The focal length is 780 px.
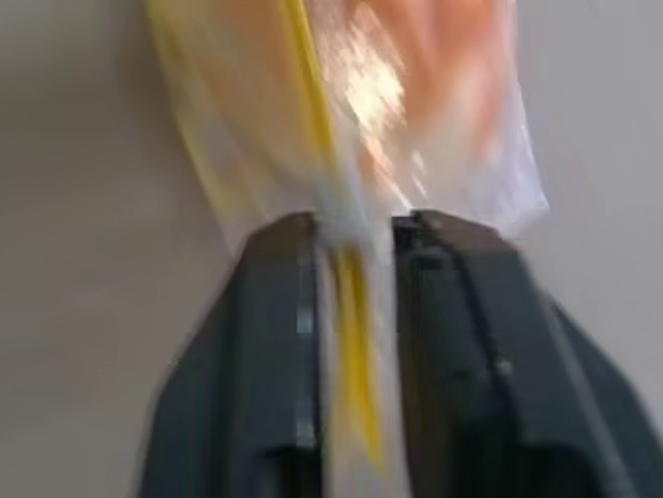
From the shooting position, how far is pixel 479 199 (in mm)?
134

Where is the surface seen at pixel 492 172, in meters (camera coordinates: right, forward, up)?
(0.028, 0.138, 0.014)

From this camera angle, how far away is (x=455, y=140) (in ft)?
0.416

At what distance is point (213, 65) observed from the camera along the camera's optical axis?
115mm

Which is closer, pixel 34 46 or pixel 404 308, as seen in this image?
pixel 404 308

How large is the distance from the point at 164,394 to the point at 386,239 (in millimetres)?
41

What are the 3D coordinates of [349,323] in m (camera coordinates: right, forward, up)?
(0.002, 0.100, -0.009)

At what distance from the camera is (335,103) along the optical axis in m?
0.104

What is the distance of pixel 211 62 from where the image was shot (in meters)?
0.115

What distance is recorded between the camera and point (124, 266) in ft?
0.429

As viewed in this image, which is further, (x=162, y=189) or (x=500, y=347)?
(x=162, y=189)

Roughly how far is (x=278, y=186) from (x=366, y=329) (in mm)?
26

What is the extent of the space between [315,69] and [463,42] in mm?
41

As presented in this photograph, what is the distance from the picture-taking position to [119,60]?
0.461 ft

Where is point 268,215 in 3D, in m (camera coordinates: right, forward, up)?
(-0.009, 0.116, 0.005)

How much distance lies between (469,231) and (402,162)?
0.092 ft

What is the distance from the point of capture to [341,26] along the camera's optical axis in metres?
0.110

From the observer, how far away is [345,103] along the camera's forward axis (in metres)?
0.106

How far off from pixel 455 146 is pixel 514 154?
0.089 ft

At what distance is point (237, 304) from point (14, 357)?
0.175 feet
